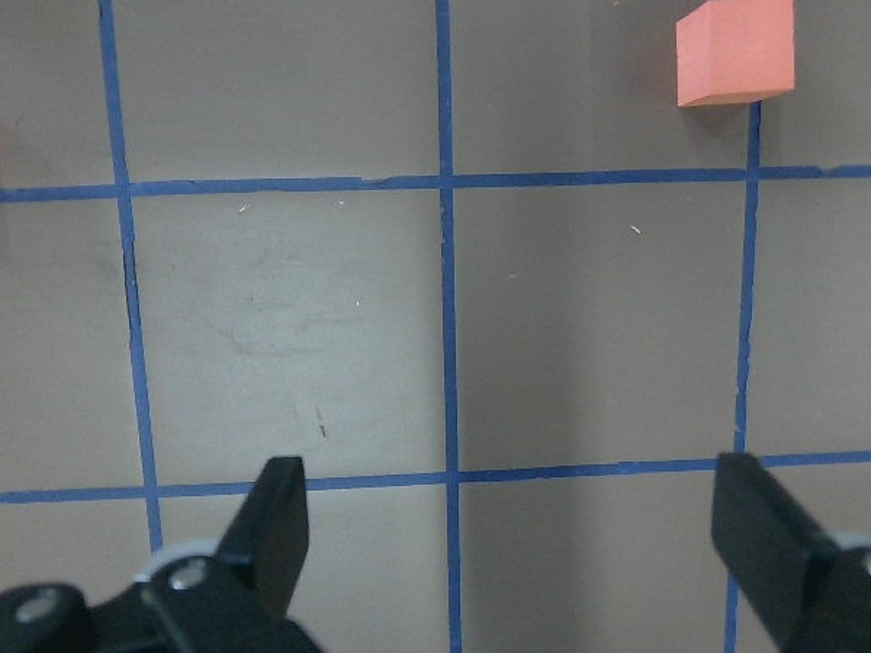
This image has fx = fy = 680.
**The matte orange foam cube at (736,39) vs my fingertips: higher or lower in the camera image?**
higher

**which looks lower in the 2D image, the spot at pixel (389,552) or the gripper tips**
the spot at pixel (389,552)

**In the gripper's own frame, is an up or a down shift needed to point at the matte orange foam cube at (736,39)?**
up

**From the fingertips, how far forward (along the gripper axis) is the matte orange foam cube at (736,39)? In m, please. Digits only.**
0.334

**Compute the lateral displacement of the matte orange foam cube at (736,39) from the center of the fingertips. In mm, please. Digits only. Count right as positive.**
165

